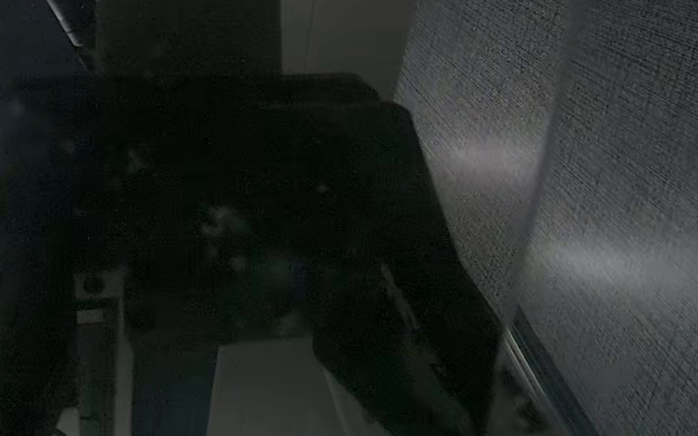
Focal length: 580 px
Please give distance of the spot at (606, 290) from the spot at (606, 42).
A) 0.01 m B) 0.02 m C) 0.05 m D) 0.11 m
C)
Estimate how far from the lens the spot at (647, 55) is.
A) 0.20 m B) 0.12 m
B)
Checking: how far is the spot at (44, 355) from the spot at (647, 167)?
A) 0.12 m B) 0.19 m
A)
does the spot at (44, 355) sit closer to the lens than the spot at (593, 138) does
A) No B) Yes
B)
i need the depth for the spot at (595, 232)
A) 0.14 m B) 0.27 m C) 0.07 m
A)
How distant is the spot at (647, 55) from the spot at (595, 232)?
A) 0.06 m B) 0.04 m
B)
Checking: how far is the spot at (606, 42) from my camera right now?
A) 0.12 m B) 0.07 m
A)
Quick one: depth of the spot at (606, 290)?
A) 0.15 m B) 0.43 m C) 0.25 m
A)
